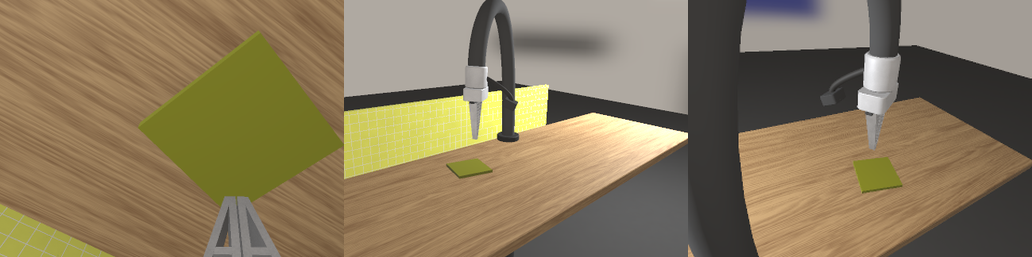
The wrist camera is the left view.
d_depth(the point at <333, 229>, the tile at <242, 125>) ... 5 cm
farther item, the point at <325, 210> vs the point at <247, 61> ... The point at <325, 210>
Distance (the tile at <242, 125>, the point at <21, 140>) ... 17 cm
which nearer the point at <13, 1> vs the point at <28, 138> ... The point at <13, 1>
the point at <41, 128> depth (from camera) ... 24 cm
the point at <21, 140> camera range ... 25 cm
